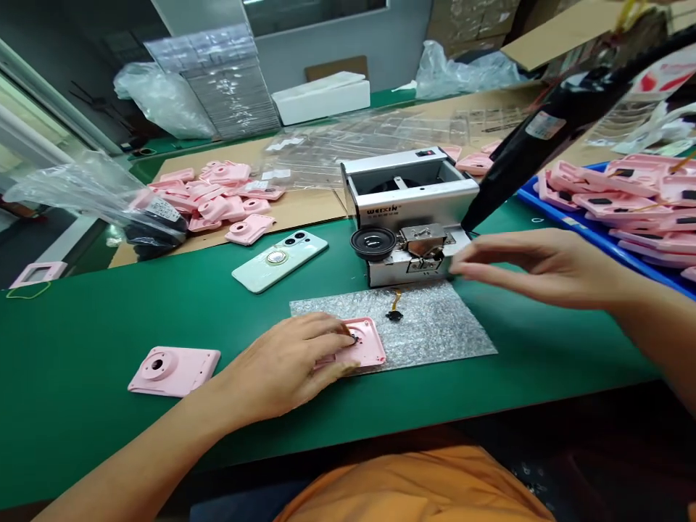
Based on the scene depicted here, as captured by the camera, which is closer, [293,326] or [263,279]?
[293,326]

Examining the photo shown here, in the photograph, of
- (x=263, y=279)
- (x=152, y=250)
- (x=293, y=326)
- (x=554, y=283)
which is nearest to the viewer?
(x=554, y=283)

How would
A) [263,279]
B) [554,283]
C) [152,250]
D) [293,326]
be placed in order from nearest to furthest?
[554,283]
[293,326]
[263,279]
[152,250]

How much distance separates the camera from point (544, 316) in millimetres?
301

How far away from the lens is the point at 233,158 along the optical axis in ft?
2.351

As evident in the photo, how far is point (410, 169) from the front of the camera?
0.291m

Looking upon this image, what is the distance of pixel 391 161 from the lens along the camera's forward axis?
0.290m

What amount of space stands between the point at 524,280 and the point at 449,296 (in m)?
0.128

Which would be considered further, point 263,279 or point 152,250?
point 152,250

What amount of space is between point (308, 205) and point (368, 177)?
0.229 metres

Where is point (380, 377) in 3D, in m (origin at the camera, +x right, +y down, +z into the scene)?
(0.034, 0.166, 0.242)

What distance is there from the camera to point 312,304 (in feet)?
0.989

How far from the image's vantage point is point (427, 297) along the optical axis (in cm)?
30.6

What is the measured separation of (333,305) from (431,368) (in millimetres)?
145

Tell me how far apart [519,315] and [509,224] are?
24.8 centimetres

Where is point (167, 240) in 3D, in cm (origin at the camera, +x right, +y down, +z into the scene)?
(-35.7, -5.3, 41.6)

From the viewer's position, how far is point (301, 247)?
0.383m

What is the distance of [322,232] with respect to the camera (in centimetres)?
41.6

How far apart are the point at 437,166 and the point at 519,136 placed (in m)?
0.107

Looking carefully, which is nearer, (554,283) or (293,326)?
(554,283)

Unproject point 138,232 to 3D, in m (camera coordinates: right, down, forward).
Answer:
(-0.391, -0.070, 0.388)

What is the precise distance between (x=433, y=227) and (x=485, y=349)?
0.187 m

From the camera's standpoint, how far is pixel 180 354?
10.33 inches
